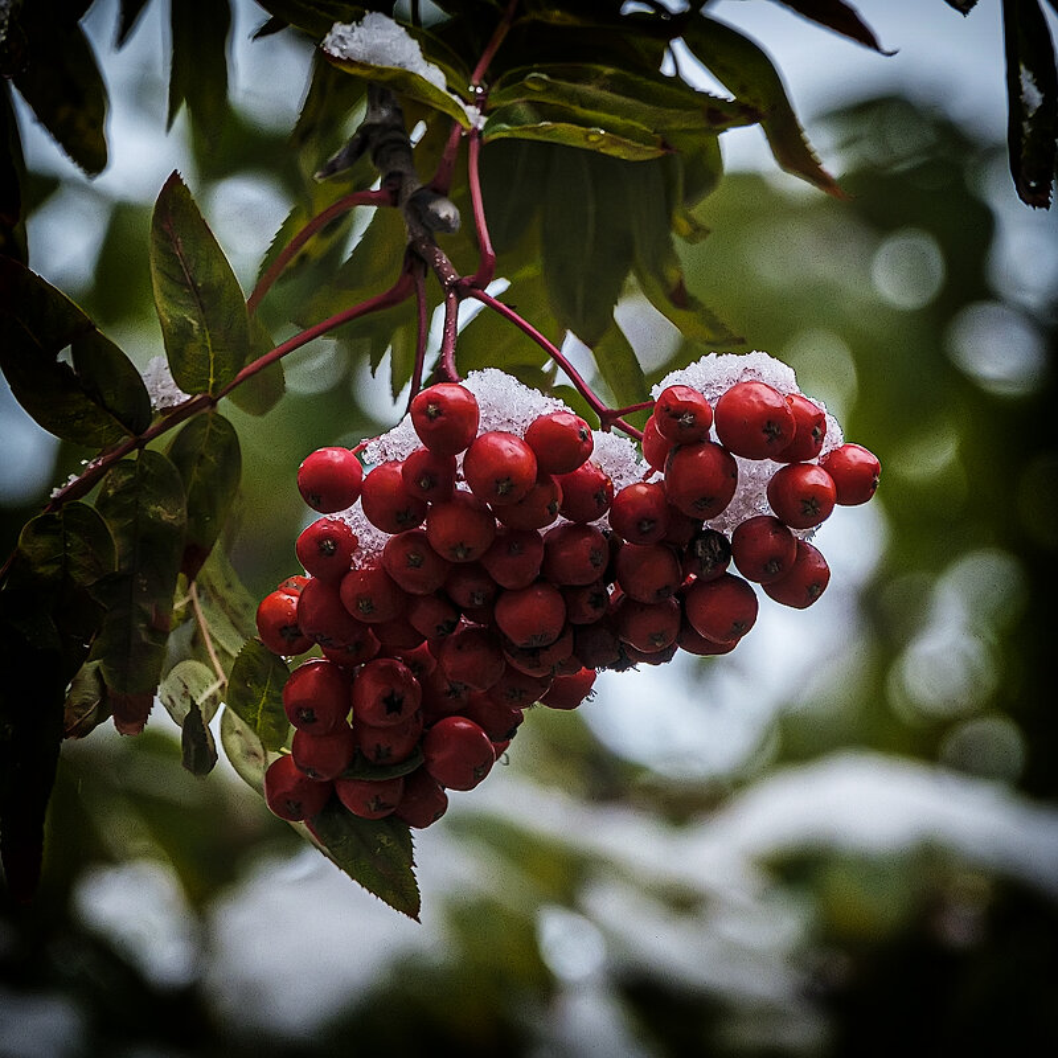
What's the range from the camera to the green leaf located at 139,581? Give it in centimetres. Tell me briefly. About 22.1 centimetres.
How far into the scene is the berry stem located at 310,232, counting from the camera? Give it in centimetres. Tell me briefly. 25.7 centimetres or so.
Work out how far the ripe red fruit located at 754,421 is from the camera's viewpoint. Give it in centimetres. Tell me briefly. 20.0 centimetres, roughly.
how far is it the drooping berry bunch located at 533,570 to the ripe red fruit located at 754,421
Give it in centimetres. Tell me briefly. They're about 3.3 centimetres apart.
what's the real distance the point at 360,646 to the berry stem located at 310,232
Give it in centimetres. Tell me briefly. Best guess: 7.7 centimetres.
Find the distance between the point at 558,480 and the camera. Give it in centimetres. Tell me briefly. It's about 21.0 centimetres away.
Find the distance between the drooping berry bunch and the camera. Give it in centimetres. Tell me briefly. 20.5 centimetres or so.
